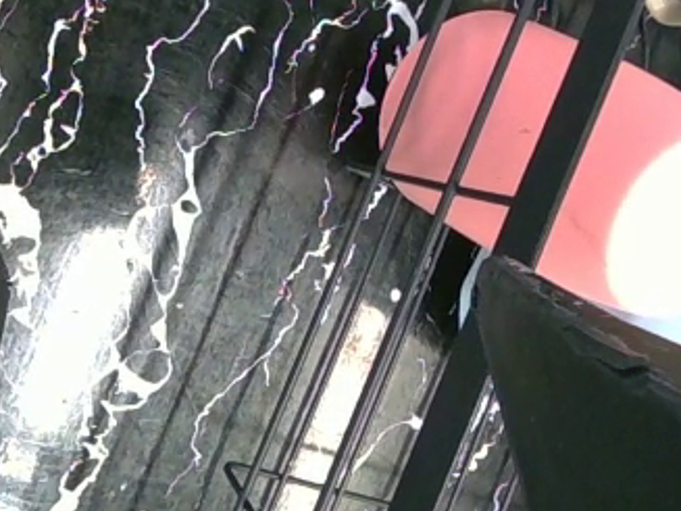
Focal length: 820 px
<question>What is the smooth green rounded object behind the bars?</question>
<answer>The smooth rounded object behind the bars is pink, not green.</answer>
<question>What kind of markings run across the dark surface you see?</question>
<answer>jagged white veins, like marble</answer>
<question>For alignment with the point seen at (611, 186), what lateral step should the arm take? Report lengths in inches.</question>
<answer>Maybe 3.6 inches to the right.</answer>
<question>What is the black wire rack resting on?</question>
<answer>the dark veined surface</answer>
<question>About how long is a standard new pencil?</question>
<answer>about 19 cm</answer>
